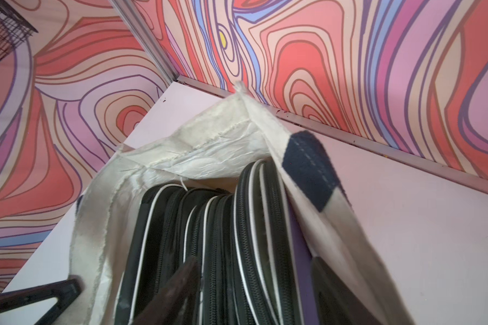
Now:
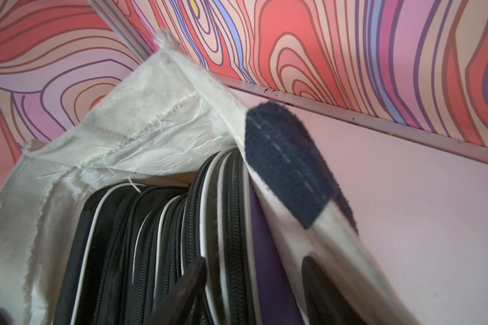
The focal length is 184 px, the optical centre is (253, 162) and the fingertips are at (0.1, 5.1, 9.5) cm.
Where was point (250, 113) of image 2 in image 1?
[293, 136]
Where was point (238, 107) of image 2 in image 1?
[285, 131]
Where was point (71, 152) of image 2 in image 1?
[148, 155]
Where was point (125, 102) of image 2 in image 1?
[202, 123]
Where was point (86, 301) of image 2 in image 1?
[148, 272]
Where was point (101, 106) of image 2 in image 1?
[187, 124]
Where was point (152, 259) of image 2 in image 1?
[200, 242]
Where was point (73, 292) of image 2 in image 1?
[136, 265]
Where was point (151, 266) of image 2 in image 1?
[200, 248]
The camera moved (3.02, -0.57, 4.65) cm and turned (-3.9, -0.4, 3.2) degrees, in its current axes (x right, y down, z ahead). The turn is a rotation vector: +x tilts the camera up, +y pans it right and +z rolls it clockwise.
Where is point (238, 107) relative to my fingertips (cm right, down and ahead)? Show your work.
Same point in image 1: (285, 131)
Lens distortion: small
Without the rotation = (285, 131) rotated by (3.9, 0.4, -3.2) degrees = (285, 116)
Parallax in x = 285 - 238 = 47 px
Pixels from centre = 285 - 253 = 32 px
Depth = (focal length · move right - pixels from centre · move ahead) / parallax = (184 · 3.02 - 32 · 4.65) / 47 = (555.68 - 148.8) / 47 = 406.88 / 47 = 8.7 cm
Right of the camera ≈ -0.7 cm
Down from the camera ≈ -2.4 cm
Offset = (right, down, depth) - fingertips = (-0.7, -2.4, 8.7) - (0.1, 5.1, 9.5) = (-0.8, -7.5, -0.8) cm
Would the fingertips close on that exact spot? no
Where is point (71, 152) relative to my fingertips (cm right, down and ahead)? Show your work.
Same point in image 1: (148, 155)
Lens distortion: small
Without the rotation = (148, 155) rotated by (3.9, 0.4, -3.2) degrees = (149, 148)
Parallax in x = 149 - 71 = 78 px
Pixels from centre = 149 - 253 = -104 px
Depth = (focal length · move right - pixels from centre · move ahead) / parallax = (184 · 3.02 - (-104) · 4.65) / 78 = (555.68 - (-483.6)) / 78 = 1039.28 / 78 = 13.3 cm
Right of the camera = (x - centre x) · depth / focal length = (71 - 253) · 13.3 / 184 = -13.2 cm
Down from the camera = (y - centre y) · depth / focal length = (152 - 162) · 13.3 / 184 = -0.7 cm
Offset = (right, down, depth) - fingertips = (-13.2, -0.7, 13.3) - (0.1, 5.1, 9.5) = (-13.3, -5.8, 3.8) cm
Would the fingertips close on that exact spot? no
